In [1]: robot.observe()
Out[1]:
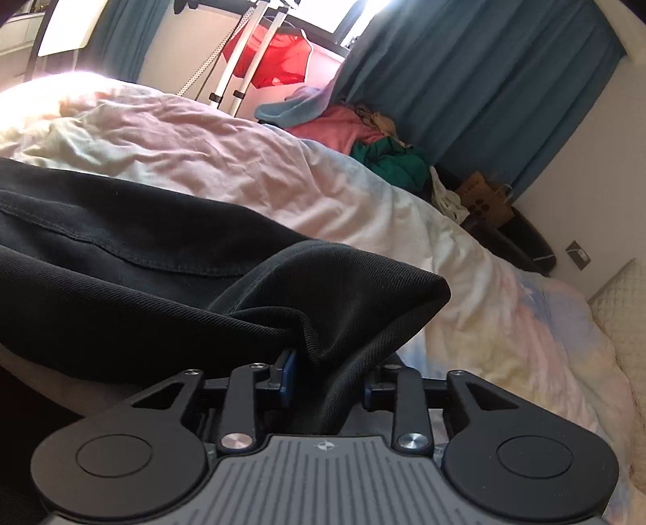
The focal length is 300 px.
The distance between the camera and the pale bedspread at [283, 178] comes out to 0.392 metres.
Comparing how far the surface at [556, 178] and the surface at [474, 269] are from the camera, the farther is the surface at [556, 178].
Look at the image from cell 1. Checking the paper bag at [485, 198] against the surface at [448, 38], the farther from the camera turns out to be the paper bag at [485, 198].
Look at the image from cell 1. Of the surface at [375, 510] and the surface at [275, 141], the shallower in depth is the surface at [375, 510].
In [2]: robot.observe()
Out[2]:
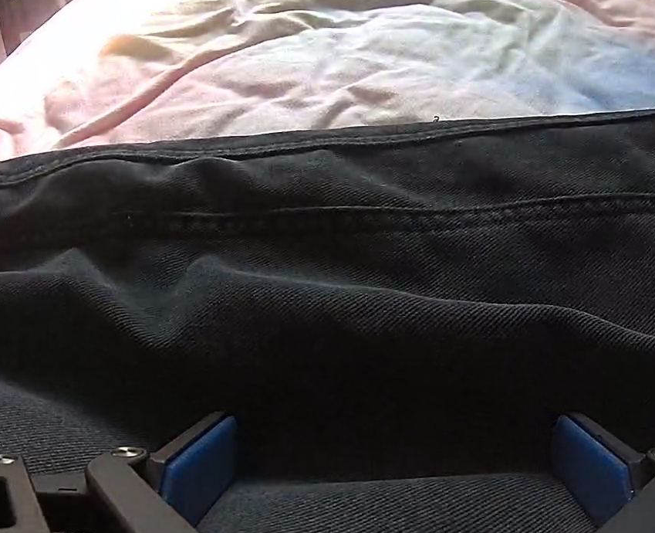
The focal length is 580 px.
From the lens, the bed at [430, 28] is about 0.380 metres away.
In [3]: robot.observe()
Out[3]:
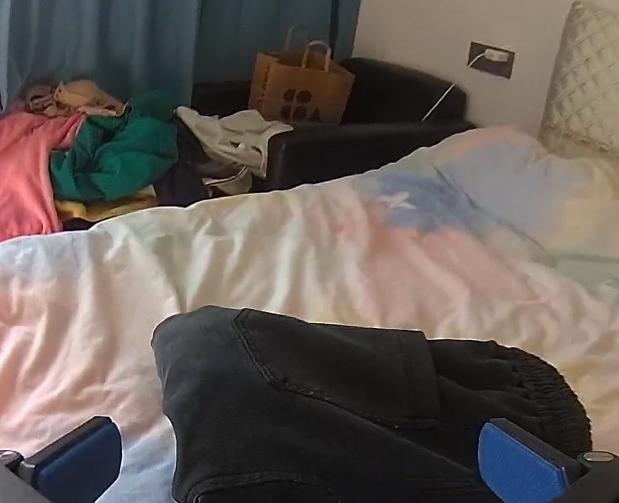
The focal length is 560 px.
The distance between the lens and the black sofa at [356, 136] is 1.378 metres.
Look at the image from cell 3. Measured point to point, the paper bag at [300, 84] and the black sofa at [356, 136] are 0.484 metres apart.
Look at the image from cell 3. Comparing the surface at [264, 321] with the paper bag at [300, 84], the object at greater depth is the paper bag at [300, 84].
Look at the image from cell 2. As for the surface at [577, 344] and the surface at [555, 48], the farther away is the surface at [555, 48].
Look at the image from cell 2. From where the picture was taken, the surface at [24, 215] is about 0.219 metres away.
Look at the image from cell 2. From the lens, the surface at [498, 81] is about 0.317 metres away.
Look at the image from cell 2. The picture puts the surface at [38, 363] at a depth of 0.165 metres.
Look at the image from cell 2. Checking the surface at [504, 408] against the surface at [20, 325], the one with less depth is the surface at [504, 408].
